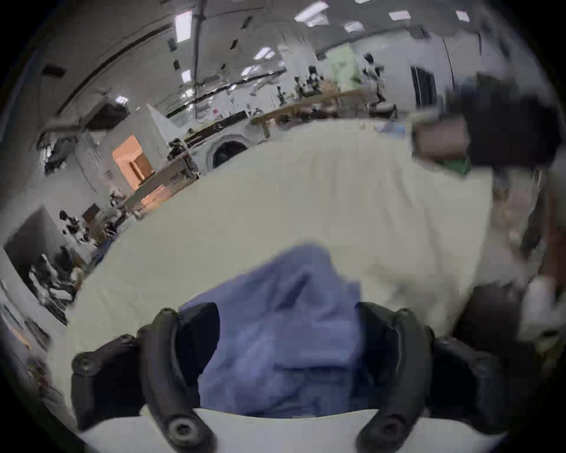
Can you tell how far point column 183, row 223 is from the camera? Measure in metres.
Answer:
Seen from the camera, point column 183, row 223 lies at a depth of 0.468 meters.
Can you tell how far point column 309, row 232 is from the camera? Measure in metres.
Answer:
Seen from the camera, point column 309, row 232 lies at a depth of 0.271 meters.
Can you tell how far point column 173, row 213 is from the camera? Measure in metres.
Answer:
Seen from the camera, point column 173, row 213 lies at a depth of 0.594 meters.
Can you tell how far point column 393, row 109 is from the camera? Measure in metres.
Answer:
Seen from the camera, point column 393, row 109 lies at a depth of 2.603 meters.
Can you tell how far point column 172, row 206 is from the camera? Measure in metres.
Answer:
Seen from the camera, point column 172, row 206 lies at a depth of 0.673 meters.
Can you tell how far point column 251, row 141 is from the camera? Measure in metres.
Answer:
Seen from the camera, point column 251, row 141 lies at a depth of 1.360 meters.
